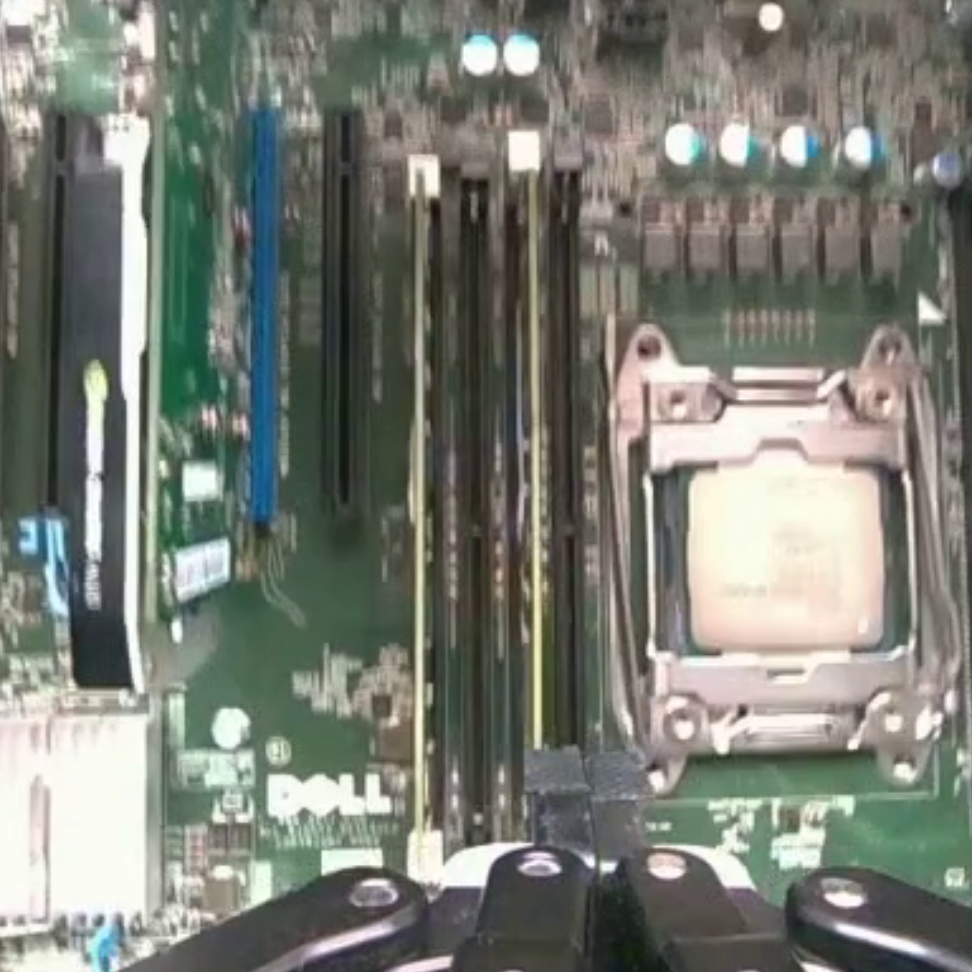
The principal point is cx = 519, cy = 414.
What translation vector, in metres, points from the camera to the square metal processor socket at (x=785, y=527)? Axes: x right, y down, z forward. [0.058, 0.025, 0.220]
